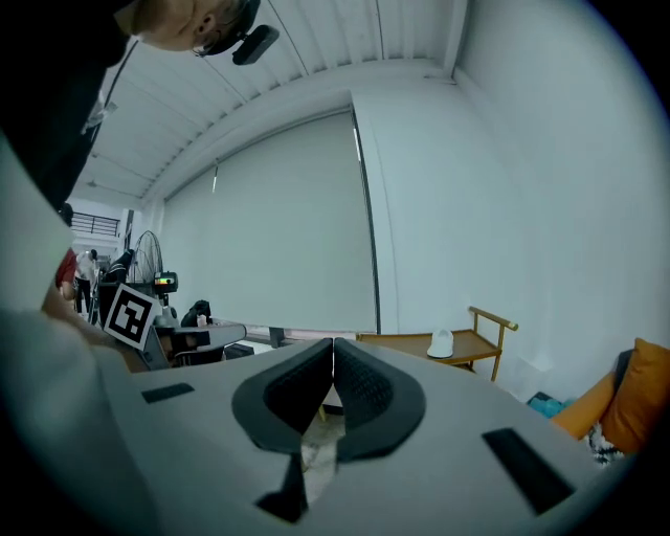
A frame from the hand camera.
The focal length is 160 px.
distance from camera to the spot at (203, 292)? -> 1.55m.
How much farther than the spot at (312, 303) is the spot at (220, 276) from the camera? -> Around 0.29m deeper.
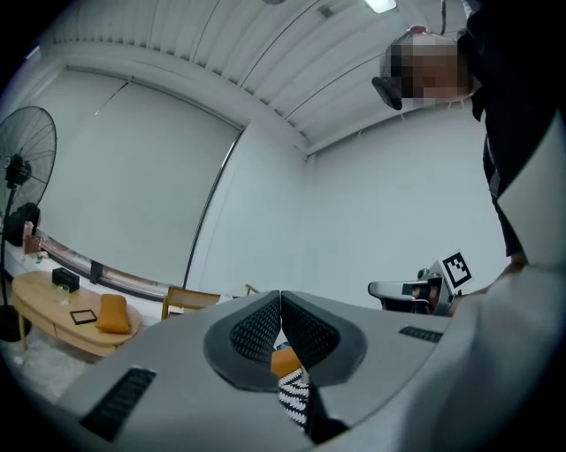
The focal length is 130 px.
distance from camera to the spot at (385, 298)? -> 0.19m.
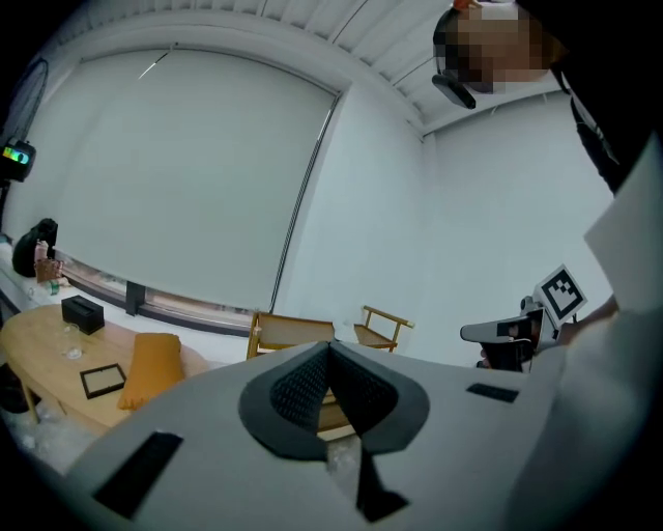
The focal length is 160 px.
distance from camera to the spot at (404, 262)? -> 1.16m.
